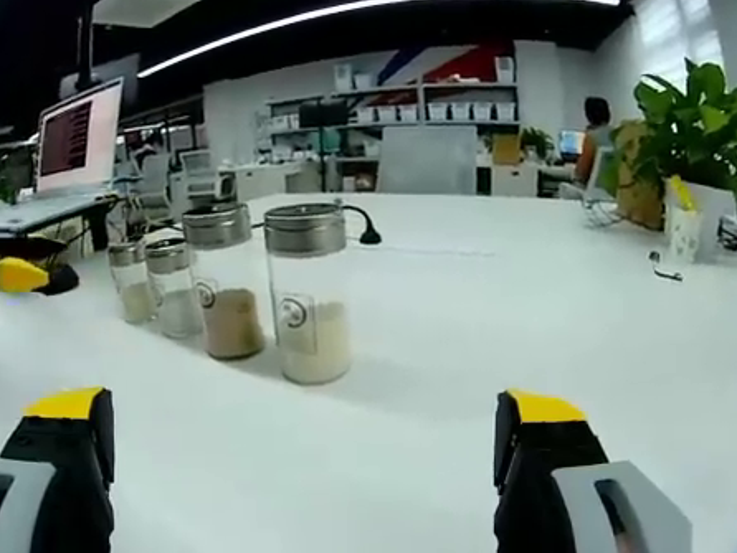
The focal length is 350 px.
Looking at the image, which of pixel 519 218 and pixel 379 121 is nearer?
pixel 519 218

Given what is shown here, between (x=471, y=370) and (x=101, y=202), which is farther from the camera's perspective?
(x=101, y=202)

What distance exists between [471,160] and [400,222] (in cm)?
83.1

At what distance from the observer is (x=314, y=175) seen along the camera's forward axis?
4.29 metres

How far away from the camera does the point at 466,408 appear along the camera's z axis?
0.712ft

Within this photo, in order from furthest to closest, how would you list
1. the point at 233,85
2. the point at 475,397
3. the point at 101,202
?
the point at 233,85 → the point at 101,202 → the point at 475,397

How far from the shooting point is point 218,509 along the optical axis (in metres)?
0.14

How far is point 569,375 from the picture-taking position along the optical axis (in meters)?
0.23

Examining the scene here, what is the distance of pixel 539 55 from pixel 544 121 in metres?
1.00

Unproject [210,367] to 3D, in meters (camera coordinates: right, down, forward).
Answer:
(-0.125, 0.077, 0.257)

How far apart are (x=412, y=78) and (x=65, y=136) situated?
5078 millimetres

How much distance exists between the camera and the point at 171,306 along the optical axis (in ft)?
0.93

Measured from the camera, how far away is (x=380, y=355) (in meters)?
0.28

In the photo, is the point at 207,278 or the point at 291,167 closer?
the point at 207,278

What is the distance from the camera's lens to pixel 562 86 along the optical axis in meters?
3.85

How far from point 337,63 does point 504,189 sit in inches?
144.47

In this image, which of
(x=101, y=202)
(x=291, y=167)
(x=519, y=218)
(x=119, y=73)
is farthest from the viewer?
(x=291, y=167)

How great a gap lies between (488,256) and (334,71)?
532.1 cm

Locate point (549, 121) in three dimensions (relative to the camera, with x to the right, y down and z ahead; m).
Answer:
(2.634, -2.035, 4.070)

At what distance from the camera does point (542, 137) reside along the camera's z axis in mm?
2687

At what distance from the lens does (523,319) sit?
324mm

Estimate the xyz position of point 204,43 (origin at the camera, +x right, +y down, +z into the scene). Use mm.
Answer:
(-1977, -2935, 3310)

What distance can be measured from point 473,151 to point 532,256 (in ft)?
3.36
